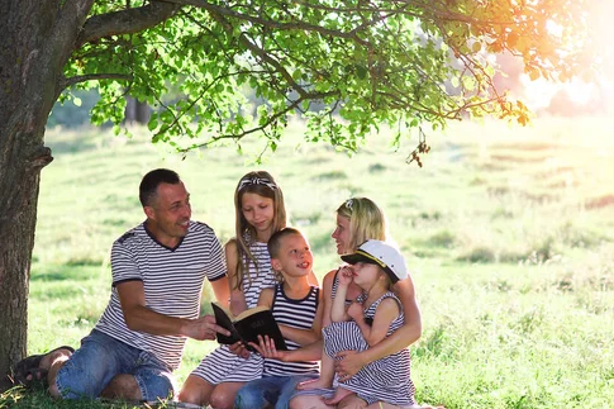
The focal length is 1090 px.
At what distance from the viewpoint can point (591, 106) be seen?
167 ft

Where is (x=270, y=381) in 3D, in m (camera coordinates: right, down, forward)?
(-0.26, 1.25, 7.67)

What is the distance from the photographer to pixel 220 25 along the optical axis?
9077 mm

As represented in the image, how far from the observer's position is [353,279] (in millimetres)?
7261

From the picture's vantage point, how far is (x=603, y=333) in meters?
10.5

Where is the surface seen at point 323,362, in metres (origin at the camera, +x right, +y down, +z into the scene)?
(0.11, 1.06, 7.31)

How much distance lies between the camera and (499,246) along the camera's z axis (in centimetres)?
1875

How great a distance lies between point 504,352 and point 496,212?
1347cm

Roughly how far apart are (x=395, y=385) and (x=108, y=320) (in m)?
2.28

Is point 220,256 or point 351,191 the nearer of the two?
point 220,256

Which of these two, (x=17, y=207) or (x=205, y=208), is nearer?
(x=17, y=207)

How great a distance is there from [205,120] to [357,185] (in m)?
16.8

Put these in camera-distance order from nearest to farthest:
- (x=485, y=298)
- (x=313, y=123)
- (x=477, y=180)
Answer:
(x=313, y=123) < (x=485, y=298) < (x=477, y=180)

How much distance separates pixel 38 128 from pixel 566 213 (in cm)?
1660

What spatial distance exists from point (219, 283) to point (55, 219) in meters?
16.3

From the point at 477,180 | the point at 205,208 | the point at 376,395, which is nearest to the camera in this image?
the point at 376,395

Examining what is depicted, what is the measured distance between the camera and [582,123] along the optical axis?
40.2m

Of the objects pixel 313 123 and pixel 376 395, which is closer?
pixel 376 395

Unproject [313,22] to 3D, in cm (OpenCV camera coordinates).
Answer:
(5, -147, 878)

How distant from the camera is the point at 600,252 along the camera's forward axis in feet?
56.9

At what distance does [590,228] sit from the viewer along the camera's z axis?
67.0ft

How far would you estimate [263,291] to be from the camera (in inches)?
307

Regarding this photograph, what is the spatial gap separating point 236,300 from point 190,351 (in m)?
3.55
